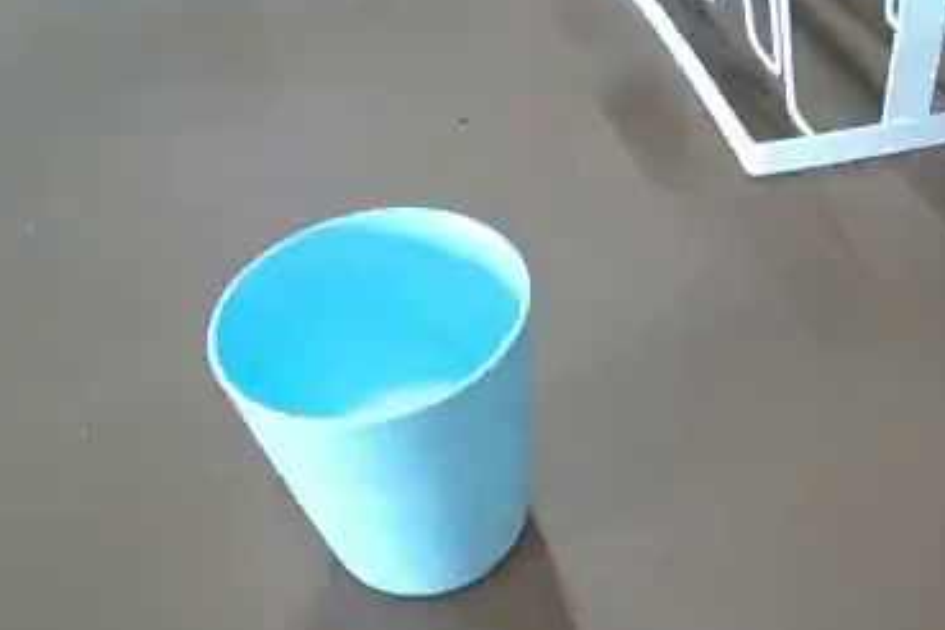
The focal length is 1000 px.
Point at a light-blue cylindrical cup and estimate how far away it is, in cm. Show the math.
Pixel: (372, 339)
Edges: (368, 213), (368, 582)
Size in the image = 582 - 213 = 369 px
Physical size ≈ 9.9 cm
Distance = focal length * physical size / size in the image = 1000 * 9.9 / 369 = 26.8 cm
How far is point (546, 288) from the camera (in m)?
0.363
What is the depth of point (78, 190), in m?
0.446
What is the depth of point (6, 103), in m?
0.518
